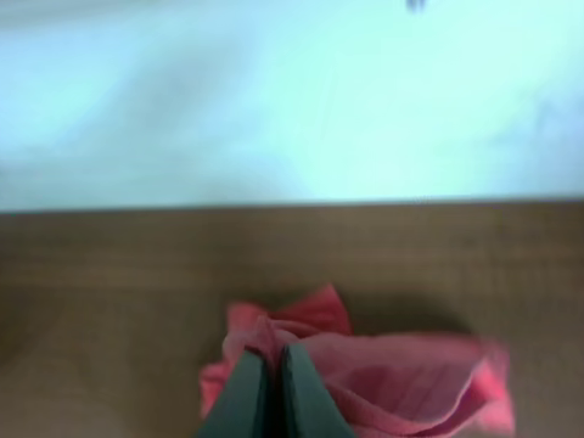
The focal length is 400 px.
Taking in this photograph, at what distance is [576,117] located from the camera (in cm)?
46.2

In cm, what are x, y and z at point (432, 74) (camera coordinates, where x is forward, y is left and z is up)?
(42.3, -14.8, 15.2)

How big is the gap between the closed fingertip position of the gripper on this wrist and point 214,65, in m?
0.398

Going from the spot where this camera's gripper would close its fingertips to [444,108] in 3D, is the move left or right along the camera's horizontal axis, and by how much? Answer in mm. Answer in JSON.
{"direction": "right", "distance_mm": 180}

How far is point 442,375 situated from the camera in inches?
19.54

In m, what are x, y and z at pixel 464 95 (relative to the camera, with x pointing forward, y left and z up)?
(0.445, -0.190, 0.137)

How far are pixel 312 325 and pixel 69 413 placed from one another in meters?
0.367

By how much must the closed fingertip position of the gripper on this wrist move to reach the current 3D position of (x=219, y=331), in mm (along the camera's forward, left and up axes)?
(476, 101, -129)

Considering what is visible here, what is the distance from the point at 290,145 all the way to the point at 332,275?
7.89 inches

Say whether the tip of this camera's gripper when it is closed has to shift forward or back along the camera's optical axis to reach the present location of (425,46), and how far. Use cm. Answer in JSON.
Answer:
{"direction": "forward", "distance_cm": 30.0}

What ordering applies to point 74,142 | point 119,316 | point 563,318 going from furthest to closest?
point 119,316, point 74,142, point 563,318

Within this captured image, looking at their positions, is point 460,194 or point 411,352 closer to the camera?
point 411,352

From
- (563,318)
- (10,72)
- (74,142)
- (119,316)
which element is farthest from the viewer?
(119,316)

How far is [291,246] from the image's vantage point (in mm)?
621

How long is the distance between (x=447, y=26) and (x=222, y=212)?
435mm

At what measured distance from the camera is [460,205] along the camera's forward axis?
2.007ft

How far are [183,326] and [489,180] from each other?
493 mm

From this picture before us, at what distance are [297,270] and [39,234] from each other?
50.0cm

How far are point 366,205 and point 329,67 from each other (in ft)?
0.879

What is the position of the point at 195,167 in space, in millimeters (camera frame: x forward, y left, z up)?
(594, 147, 79)

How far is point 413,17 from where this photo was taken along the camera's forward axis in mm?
369

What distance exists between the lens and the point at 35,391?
0.566 m

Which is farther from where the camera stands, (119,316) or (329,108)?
(119,316)

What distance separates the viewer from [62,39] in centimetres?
40.9

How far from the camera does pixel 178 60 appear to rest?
1.396 ft

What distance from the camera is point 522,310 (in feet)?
1.717

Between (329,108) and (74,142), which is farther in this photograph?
(74,142)
